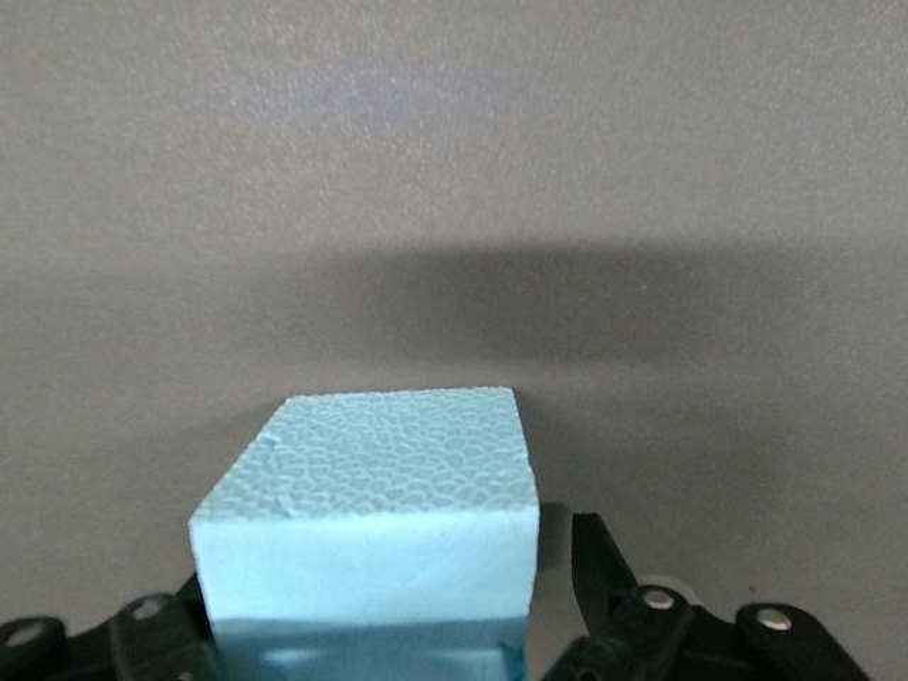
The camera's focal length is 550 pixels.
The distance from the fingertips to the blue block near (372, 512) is 3 in.
